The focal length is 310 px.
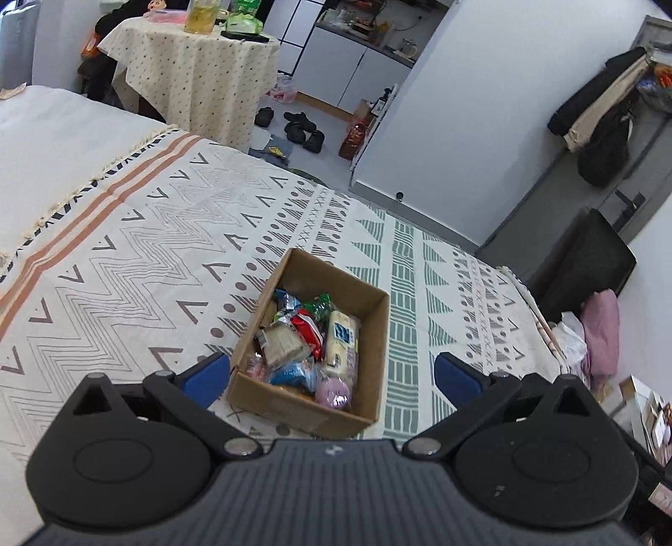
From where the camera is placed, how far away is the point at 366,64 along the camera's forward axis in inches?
83.14

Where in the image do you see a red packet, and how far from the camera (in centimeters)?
(308, 330), 38.2 centimeters

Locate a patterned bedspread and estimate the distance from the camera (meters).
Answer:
(125, 251), 0.397 meters

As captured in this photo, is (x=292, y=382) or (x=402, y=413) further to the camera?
(x=402, y=413)

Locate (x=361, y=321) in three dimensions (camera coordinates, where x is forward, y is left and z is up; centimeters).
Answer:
(45.7, -4.1, -6.1)

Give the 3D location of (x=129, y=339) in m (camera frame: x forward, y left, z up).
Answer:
(0.318, 0.248, -0.073)

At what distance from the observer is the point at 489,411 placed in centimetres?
7.0

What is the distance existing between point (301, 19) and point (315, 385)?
3.221m

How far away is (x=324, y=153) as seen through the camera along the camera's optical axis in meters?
1.872

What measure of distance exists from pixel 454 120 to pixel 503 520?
1.660 metres

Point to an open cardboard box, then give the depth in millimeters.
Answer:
(373, 336), 400 millimeters

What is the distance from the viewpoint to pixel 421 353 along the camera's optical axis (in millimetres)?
506

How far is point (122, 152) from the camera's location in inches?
20.70

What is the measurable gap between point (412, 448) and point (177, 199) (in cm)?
58.0

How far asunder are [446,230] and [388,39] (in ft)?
6.597

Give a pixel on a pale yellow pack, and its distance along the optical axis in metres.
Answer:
[342, 340], 0.392 metres

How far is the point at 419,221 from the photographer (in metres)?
1.725

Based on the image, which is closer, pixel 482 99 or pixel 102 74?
pixel 102 74

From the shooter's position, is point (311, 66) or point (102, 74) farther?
point (311, 66)

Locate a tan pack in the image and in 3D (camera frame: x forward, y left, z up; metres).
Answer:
(283, 342), at (0.353, 0.058, -0.073)

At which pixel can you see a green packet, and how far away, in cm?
(318, 303), 42.3 cm

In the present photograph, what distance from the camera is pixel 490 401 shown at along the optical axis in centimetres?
7.5

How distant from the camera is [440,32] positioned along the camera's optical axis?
1.076 metres
